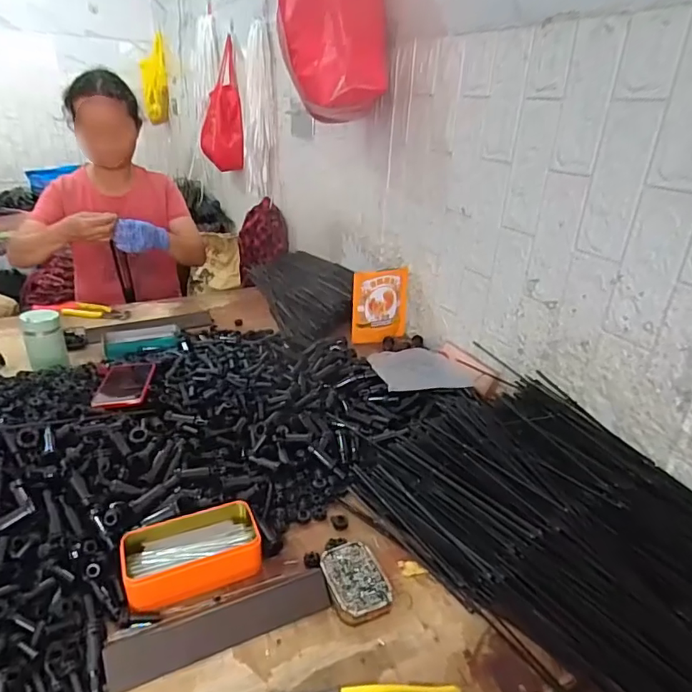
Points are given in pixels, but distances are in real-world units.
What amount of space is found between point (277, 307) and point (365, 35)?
610 millimetres

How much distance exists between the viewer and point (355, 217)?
4.148ft

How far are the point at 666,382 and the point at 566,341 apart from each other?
152 mm

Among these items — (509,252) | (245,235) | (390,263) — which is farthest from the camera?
(245,235)

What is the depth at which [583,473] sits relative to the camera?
0.66 meters

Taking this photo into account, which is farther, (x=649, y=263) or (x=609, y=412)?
(x=609, y=412)

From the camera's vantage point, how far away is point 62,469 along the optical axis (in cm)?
60.2

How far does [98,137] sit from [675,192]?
1221mm

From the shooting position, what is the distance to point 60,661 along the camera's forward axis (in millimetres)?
462

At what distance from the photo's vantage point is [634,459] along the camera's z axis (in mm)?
667

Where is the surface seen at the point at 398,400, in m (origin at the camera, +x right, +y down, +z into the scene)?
(0.089, 0.091, 0.841)

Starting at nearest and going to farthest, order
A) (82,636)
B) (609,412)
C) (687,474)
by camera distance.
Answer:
(82,636) → (687,474) → (609,412)

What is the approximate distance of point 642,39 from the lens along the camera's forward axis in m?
0.59

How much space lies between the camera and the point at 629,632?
0.49 metres

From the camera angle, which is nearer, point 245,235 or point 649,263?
point 649,263

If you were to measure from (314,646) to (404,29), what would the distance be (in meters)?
1.02

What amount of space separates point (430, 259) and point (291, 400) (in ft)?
1.37

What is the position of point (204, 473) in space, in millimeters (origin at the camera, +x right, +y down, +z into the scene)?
(-184, 166, 651)

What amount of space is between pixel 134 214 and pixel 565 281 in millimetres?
1126

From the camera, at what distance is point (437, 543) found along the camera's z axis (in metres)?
0.60

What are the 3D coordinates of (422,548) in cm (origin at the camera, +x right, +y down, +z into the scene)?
(9.2, 24.2, 60.0)

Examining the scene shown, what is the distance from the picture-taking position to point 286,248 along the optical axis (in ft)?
5.36

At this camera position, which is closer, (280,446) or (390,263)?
(280,446)
